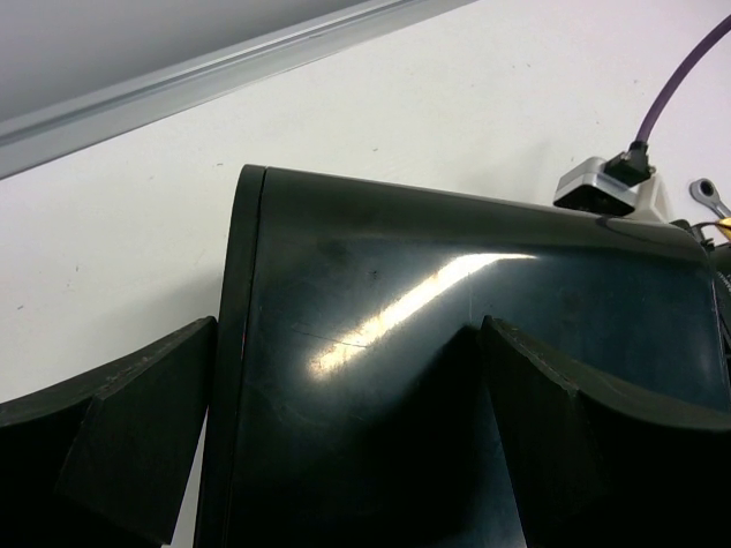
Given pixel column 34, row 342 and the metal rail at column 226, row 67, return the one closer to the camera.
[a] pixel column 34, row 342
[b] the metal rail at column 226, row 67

[a] pixel column 34, row 342

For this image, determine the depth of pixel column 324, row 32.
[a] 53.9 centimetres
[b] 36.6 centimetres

[b] 36.6 centimetres

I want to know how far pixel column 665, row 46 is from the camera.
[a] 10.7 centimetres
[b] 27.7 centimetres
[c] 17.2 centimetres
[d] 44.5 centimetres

[d] 44.5 centimetres

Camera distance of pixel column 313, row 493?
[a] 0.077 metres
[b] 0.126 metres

[b] 0.126 metres

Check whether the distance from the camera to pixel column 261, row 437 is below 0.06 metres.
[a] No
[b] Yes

[a] No

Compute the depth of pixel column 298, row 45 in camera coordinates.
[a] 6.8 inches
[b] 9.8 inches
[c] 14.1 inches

[c] 14.1 inches

